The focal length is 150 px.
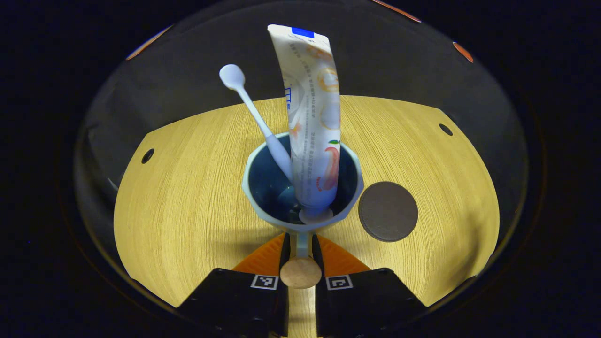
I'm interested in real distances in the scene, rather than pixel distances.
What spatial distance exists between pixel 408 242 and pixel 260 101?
424 mm

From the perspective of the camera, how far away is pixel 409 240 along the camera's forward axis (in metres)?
0.141

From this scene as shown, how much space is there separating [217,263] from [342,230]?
0.537 ft

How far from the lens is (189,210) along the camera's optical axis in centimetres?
17.3

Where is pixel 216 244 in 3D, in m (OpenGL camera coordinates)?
(-0.107, -0.099, -0.149)

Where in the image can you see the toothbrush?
(256, 117)

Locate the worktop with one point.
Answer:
(188, 197)

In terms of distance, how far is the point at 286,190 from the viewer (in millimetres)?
178

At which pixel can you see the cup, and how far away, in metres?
[269,191], 0.155 metres

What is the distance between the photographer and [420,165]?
0.203 meters

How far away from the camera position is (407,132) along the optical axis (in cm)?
24.9

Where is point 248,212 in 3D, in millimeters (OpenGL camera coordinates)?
(-67, -53, -175)

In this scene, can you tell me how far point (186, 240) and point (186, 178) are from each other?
120mm

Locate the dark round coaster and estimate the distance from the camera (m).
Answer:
(388, 211), 0.166 m

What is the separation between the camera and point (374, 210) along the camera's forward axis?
16.9 centimetres

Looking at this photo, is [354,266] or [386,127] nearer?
[354,266]

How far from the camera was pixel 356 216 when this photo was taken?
0.166 meters

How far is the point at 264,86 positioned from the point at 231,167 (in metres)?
0.224

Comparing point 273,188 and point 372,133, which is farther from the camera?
point 372,133

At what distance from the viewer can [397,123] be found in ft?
0.865

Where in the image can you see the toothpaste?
(312, 117)

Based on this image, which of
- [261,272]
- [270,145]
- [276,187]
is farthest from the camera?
[276,187]

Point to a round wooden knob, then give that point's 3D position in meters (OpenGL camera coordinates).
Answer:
(300,272), at (0.000, -0.068, -0.074)
